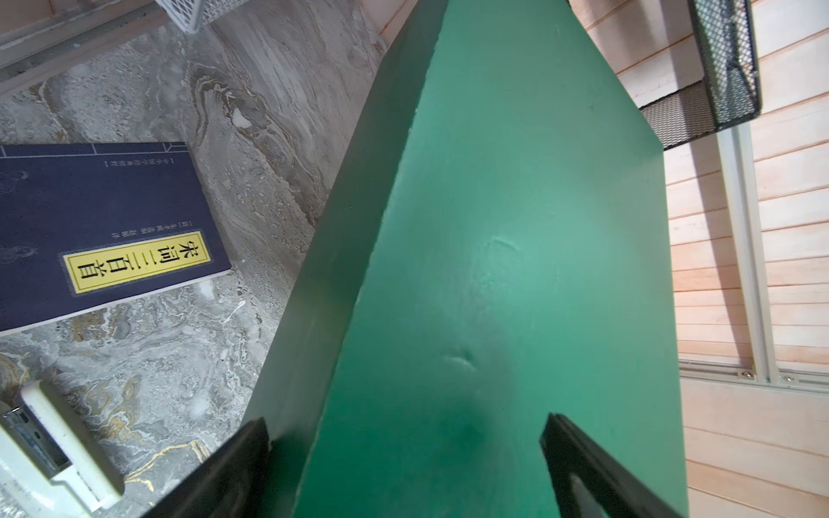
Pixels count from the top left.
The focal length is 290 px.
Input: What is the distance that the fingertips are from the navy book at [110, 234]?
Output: About 304 mm.
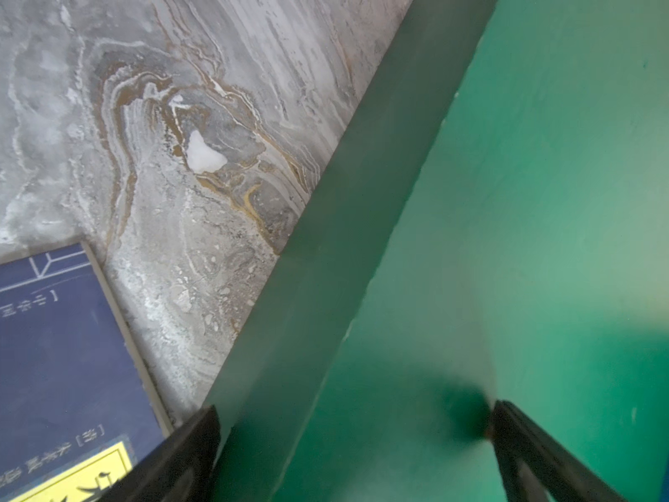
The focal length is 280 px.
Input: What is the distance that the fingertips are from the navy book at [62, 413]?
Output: About 133 mm.
